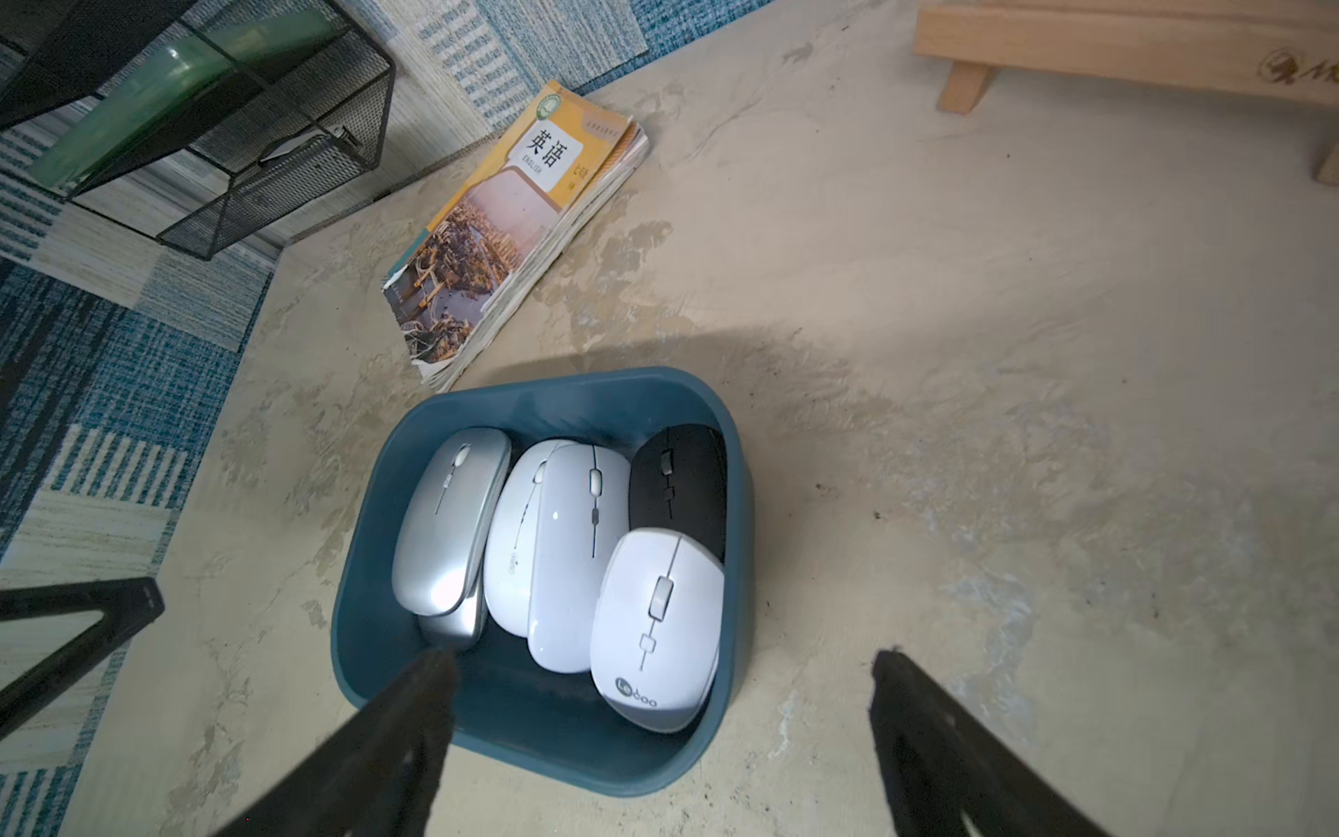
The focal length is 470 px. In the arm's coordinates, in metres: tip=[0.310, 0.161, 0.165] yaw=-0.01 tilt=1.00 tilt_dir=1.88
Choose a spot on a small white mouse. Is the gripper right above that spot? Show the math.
Small white mouse: at (662, 591)
Going straight down, the gripper lands at: (809, 676)
Offset right in the image: about -0.044 m
Offset up in the image: about 0.030 m
Image right, in the arm's axes = (cos(yaw), sin(yaw)) = (cos(-0.01), sin(-0.01)) = (1.000, -0.010)
Image up, in the arm's axes = (-sin(yaw), cos(yaw)) = (0.010, 1.000)
Move = offset right * image right + offset up * image up = -0.044 * (1.000, -0.010) + 0.030 * (0.010, 1.000) = (-0.044, 0.030) m
Target = tip + move = (0.310, 0.161) + (-0.044, 0.030) = (0.266, 0.191) m
Distance to move = sqrt((-0.044)^2 + 0.030^2) = 0.053 m
Lined up (within 0.02 m)? 0.053 >= 0.02, so no
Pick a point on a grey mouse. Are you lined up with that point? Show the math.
Grey mouse: at (448, 515)
Going straight down, the gripper lands at: (809, 676)
Offset right in the image: about -0.203 m
Offset up in the image: about 0.080 m
Image right, in the arm's axes = (cos(yaw), sin(yaw)) = (cos(-0.01), sin(-0.01)) = (1.000, -0.010)
Image up, in the arm's axes = (-sin(yaw), cos(yaw)) = (0.010, 1.000)
Move = offset right * image right + offset up * image up = -0.203 * (1.000, -0.010) + 0.080 * (0.010, 1.000) = (-0.202, 0.082) m
Target = tip + move = (0.310, 0.161) + (-0.202, 0.082) = (0.108, 0.243) m
Distance to move = sqrt((-0.202)^2 + 0.082^2) = 0.218 m
Lined up (within 0.02 m)? 0.218 >= 0.02, so no
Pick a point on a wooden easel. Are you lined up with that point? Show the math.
Wooden easel: at (1011, 36)
Going straight down, the gripper lands at: (809, 676)
Offset right in the image: about 0.136 m
Offset up in the image: about 0.246 m
Image right, in the arm's axes = (cos(yaw), sin(yaw)) = (cos(-0.01), sin(-0.01)) = (1.000, -0.010)
Image up, in the arm's axes = (-sin(yaw), cos(yaw)) = (0.010, 1.000)
Move = offset right * image right + offset up * image up = 0.136 * (1.000, -0.010) + 0.246 * (0.010, 1.000) = (0.138, 0.245) m
Target = tip + move = (0.310, 0.161) + (0.138, 0.245) = (0.448, 0.406) m
Distance to move = sqrt(0.138^2 + 0.245^2) = 0.281 m
Lined up (within 0.02 m)? 0.281 >= 0.02, so no
